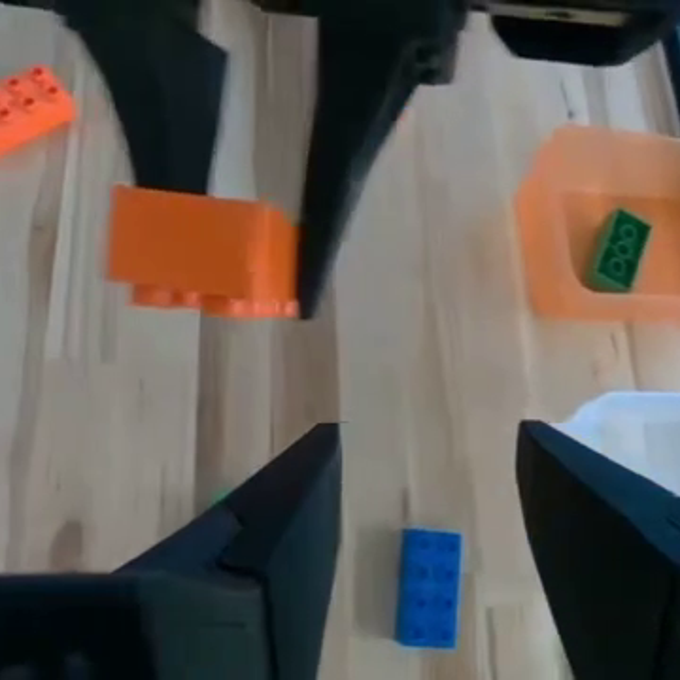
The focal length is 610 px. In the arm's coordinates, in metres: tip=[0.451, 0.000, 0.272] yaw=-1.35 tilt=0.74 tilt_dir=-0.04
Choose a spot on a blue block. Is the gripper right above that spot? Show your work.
Blue block: pixel (431, 550)
Where the gripper would land: (289, 525)
Error right in the image: about 0.083 m
Error up in the image: about -0.014 m
Image right, in the arm's axes = (cos(yaw), sin(yaw)) = (cos(-1.35), sin(-1.35)) = (0.219, -0.976)
Image up, in the arm's axes = (-sin(yaw), cos(yaw)) = (0.976, 0.219)
Move = error right * image right + error up * image up = 0.083 * (0.219, -0.976) + (-0.014) * (0.976, 0.219) = (0.005, -0.084) m
Goal = tip + move = (0.451, 0.000) + (0.005, -0.084) = (0.456, -0.084) m
Length of the move = sqrt(0.005^2 + (-0.084)^2) = 0.084 m
Lined up (within 0.02 m)? 0.084 >= 0.02, so no
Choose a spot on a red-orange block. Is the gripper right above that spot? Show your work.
Red-orange block: pixel (19, 106)
Where the gripper would land: (289, 525)
Error right in the image: about -0.182 m
Error up in the image: about 0.242 m
Image right, in the arm's axes = (cos(yaw), sin(yaw)) = (cos(-1.35), sin(-1.35)) = (0.219, -0.976)
Image up, in the arm's axes = (-sin(yaw), cos(yaw)) = (0.976, 0.219)
Move = error right * image right + error up * image up = -0.182 * (0.219, -0.976) + 0.242 * (0.976, 0.219) = (0.196, 0.231) m
Goal = tip + move = (0.451, 0.000) + (0.196, 0.231) = (0.647, 0.231) m
Length of the move = sqrt(0.196^2 + 0.231^2) = 0.303 m
Lined up (within 0.02 m)? 0.303 >= 0.02, so no
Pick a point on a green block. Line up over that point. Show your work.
Green block: pixel (628, 233)
Where the gripper would land: (289, 525)
Error right in the image: about 0.243 m
Error up in the image: about 0.216 m
Image right, in the arm's axes = (cos(yaw), sin(yaw)) = (cos(-1.35), sin(-1.35)) = (0.219, -0.976)
Image up, in the arm's axes = (-sin(yaw), cos(yaw)) = (0.976, 0.219)
Move = error right * image right + error up * image up = 0.243 * (0.219, -0.976) + 0.216 * (0.976, 0.219) = (0.264, -0.190) m
Goal = tip + move = (0.451, 0.000) + (0.264, -0.190) = (0.715, -0.190) m
Length of the move = sqrt(0.264^2 + (-0.190)^2) = 0.325 m
Lined up before the move (within 0.02 m)? 0.325 >= 0.02, so no
